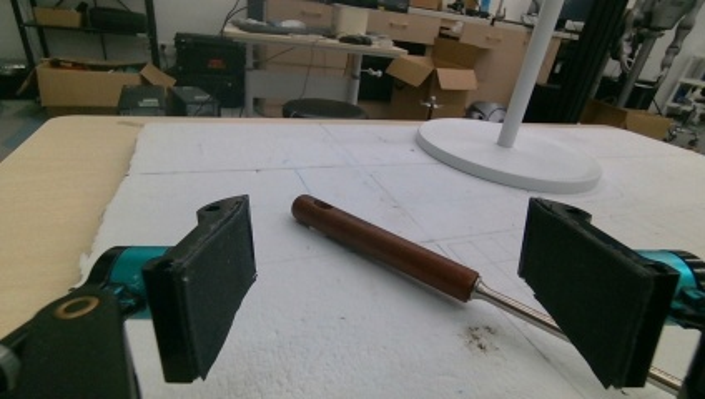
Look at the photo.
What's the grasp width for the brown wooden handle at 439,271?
Roughly 1.6 centimetres
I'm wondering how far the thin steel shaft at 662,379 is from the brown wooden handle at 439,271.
Roughly 9.7 centimetres
